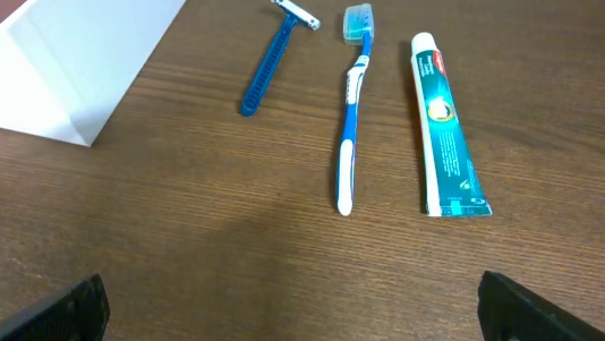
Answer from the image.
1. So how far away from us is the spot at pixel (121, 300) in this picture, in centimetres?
18.4 centimetres.
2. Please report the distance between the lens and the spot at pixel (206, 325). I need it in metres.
0.180 metres.
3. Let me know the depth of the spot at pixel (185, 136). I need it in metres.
0.242 metres.
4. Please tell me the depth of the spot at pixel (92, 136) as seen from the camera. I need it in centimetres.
23.3 centimetres.
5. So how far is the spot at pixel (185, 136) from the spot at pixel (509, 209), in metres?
0.206 metres.
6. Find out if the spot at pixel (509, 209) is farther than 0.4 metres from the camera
No.
